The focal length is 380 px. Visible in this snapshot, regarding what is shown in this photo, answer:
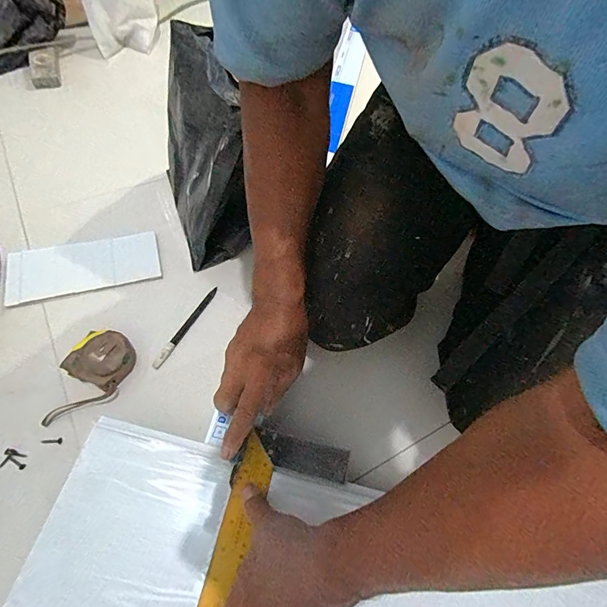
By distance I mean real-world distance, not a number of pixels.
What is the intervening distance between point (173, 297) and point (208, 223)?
129mm

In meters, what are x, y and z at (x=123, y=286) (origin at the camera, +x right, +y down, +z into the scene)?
(-0.276, -0.025, 0.579)

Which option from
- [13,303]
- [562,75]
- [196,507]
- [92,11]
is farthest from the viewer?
[92,11]

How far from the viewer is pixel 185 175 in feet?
1.858

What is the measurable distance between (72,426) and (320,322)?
33.7 cm

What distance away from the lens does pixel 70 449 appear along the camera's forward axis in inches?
18.25

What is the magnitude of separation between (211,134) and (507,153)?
0.375m

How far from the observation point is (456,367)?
0.449 metres

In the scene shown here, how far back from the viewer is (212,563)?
378mm

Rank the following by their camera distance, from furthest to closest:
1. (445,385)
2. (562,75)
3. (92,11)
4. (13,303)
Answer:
(92,11), (13,303), (445,385), (562,75)

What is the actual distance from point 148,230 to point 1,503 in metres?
0.410

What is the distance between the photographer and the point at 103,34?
850 mm

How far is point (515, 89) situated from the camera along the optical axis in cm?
20.3

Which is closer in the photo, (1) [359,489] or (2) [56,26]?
(1) [359,489]

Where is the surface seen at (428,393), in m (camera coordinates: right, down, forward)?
(0.177, 0.128, 0.534)

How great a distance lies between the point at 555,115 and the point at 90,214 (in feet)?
2.211

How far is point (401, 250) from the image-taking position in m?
0.450

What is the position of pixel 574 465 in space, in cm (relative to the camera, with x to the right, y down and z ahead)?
(12.7, 7.6, 17.7)

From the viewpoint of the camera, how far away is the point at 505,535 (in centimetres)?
19.2

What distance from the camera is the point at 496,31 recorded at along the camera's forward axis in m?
0.185

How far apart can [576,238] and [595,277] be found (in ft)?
0.140

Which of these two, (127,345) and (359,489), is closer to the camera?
(359,489)
